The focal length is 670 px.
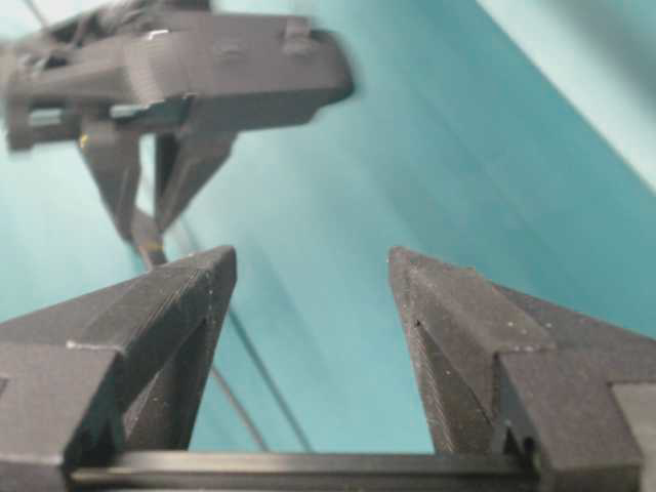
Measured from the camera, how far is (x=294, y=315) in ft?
1.419

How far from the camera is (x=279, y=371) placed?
1.347 ft

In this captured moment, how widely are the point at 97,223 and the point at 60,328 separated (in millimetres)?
371

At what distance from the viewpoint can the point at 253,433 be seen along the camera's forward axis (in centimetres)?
38.8

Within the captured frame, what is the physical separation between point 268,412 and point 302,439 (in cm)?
2.6

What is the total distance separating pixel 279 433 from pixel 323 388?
3.9 centimetres

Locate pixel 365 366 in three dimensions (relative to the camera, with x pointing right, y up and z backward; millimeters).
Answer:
(26, -70, -422)

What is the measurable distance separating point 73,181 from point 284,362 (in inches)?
7.50

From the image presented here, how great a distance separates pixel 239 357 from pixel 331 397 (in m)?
0.062

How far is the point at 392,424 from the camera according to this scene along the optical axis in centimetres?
40.5

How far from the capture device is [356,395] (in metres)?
0.411

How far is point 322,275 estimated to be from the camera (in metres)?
0.452

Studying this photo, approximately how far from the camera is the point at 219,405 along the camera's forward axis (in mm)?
392

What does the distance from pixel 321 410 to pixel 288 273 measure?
0.316 feet

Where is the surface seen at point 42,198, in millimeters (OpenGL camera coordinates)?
(-187, 38, -442)

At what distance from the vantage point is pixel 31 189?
1.455 ft

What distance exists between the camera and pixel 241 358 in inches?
16.15

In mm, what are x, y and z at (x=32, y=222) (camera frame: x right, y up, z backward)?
(-189, 21, -431)
